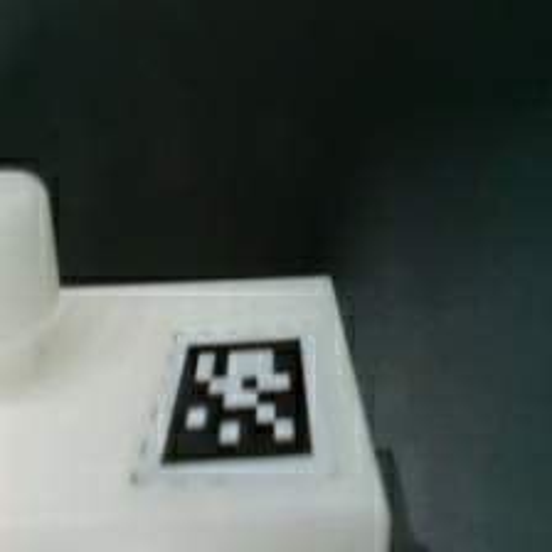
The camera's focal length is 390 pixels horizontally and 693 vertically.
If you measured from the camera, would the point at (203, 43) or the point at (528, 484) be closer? the point at (203, 43)
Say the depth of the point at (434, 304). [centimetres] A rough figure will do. 11 cm
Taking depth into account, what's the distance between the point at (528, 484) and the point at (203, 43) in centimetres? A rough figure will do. 12 cm
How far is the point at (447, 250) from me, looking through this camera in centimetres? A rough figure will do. 11 cm
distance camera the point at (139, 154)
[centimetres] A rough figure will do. 10 cm
